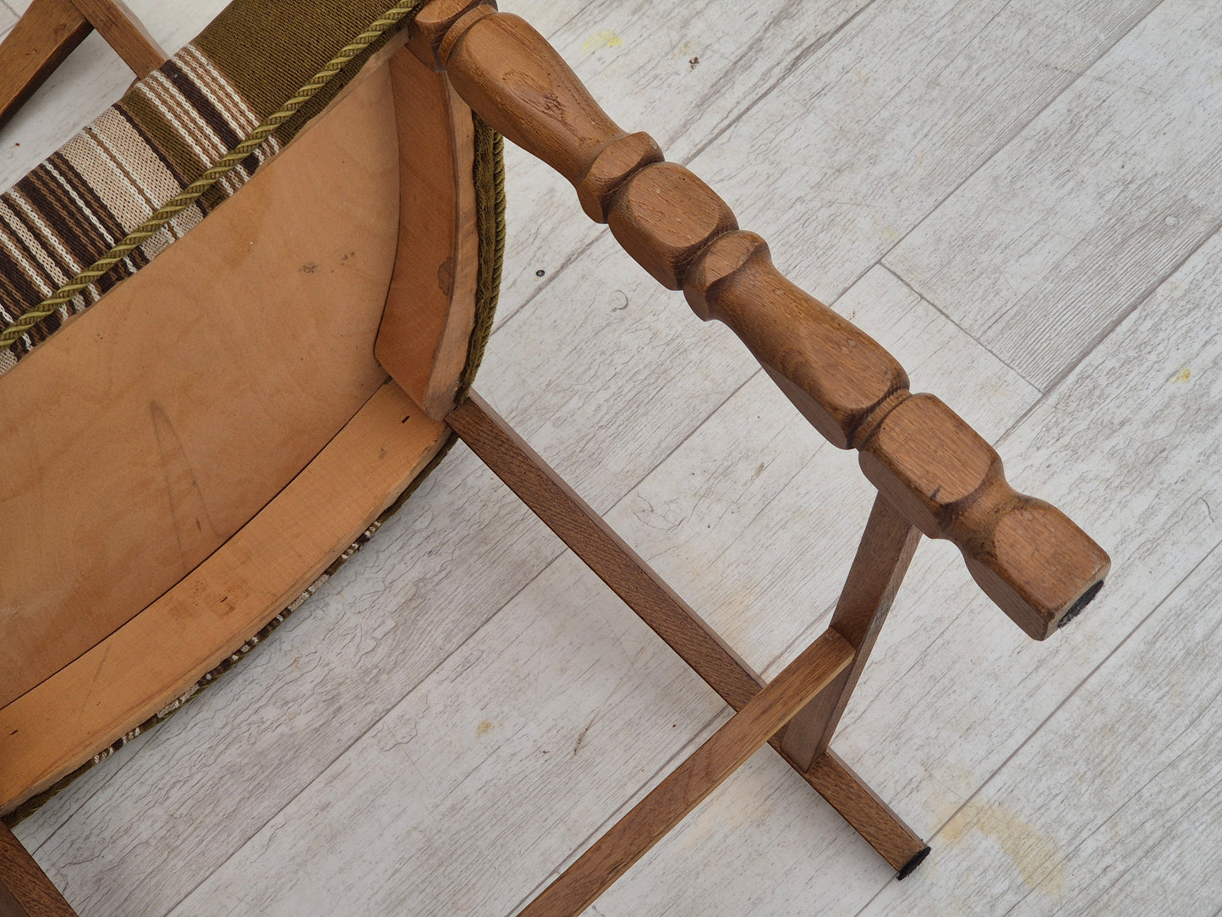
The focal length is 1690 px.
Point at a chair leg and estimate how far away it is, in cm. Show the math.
Location: (670, 617)
Edges: (457, 408), (919, 859)
Span in pixels = √((919 - 457)² + (859 - 408)²) = 646 px
Real span ≈ 35.0 cm
Depth = focal length × real span / span in pixels = 1690 × 35.0 / 646 = 91.6 cm
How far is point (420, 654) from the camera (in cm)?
97.5
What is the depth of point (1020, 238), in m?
1.043
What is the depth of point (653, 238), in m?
0.629
